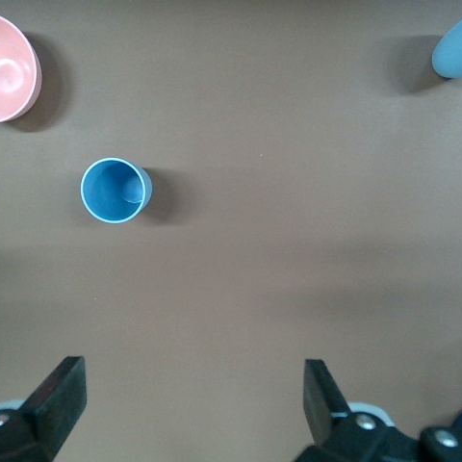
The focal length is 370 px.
in my own camera frame should I move up or down so I'm pointing straight at the blue cup @ x=116, y=187
Answer:
up
To center the gripper on the blue cup @ x=116, y=187, go left or right?
Answer:
left
How far forward of the tool tip is the blue cup @ x=116, y=187, along the tool axis (cm)? Digits only.
Answer:
39.3
